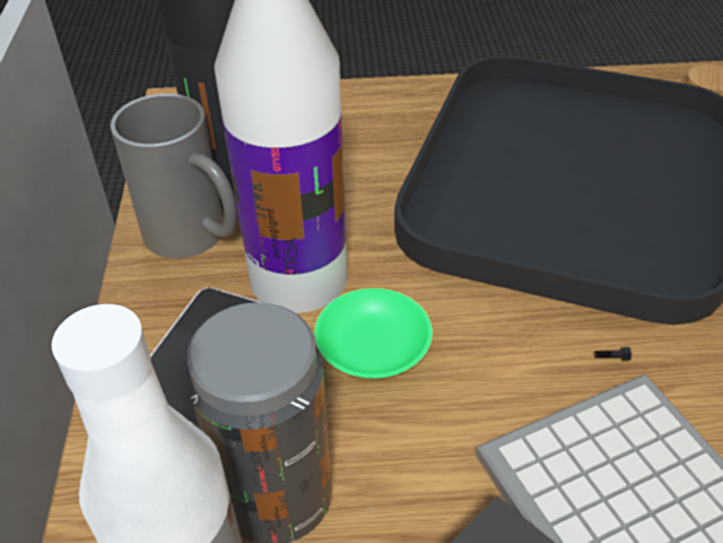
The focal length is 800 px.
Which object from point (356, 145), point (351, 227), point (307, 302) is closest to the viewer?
point (307, 302)

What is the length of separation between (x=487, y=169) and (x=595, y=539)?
353 millimetres

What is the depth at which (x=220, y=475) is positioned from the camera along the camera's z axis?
34.4 cm

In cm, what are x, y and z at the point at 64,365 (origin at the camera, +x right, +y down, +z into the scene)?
(-9.9, 3.2, 26.9)

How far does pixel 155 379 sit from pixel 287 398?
9.1cm

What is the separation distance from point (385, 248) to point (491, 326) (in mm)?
113

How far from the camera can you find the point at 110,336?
27.8 cm

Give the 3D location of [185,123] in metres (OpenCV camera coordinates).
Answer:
(-0.136, -0.114, 0.623)

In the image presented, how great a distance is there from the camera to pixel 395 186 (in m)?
0.700

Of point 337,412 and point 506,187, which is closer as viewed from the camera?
point 337,412

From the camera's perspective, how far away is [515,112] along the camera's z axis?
0.771 meters

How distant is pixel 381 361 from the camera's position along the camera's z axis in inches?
21.94

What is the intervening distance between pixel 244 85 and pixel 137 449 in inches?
9.46

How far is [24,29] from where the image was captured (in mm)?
701

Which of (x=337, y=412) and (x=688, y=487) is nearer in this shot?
(x=688, y=487)

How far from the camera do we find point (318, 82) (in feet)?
1.547

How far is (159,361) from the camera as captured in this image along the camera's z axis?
555 millimetres

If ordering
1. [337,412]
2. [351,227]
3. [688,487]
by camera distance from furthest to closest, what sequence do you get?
[351,227]
[337,412]
[688,487]

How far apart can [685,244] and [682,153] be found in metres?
0.124

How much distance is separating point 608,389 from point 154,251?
0.359 m

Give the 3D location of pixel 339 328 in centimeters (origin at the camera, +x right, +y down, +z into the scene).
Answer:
(-1.6, 4.1, 57.7)

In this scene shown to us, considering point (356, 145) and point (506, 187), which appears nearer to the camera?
point (506, 187)

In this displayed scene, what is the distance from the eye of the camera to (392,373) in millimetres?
532
